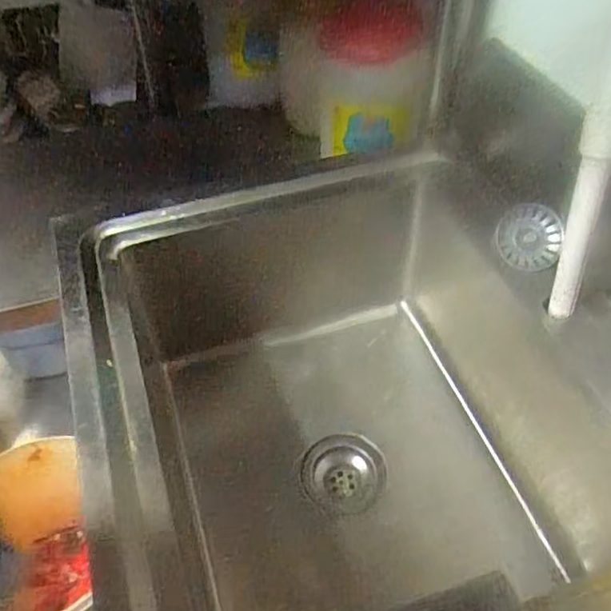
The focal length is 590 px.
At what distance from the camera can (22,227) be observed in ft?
3.495

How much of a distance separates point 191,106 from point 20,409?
772mm

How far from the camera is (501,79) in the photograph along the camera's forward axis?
0.806m

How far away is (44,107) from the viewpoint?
1214 millimetres

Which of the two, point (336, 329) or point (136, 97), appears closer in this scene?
point (336, 329)

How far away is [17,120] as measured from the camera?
1.258 m

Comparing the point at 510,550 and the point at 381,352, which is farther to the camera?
the point at 381,352

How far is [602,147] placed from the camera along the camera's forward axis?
51.2 cm

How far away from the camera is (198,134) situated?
47.69 inches

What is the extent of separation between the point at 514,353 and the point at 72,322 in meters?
0.600

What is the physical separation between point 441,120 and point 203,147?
0.579 m

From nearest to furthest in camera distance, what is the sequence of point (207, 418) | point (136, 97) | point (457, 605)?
point (457, 605) → point (207, 418) → point (136, 97)

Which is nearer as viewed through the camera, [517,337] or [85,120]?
[517,337]

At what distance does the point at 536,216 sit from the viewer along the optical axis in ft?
2.227

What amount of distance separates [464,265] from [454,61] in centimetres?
32.6

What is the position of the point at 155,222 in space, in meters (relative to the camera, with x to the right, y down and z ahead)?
(-0.193, -0.106, 0.761)

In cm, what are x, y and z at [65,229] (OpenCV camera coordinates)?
(-30.1, -9.5, 74.1)

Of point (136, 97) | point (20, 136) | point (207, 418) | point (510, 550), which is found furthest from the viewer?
point (20, 136)

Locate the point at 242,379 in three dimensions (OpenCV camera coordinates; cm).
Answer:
(-9.6, 11.3, 90.3)

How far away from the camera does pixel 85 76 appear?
113.8 cm

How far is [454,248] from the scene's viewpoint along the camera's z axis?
992mm

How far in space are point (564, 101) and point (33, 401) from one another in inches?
47.26

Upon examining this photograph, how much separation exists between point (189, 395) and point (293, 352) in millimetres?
170
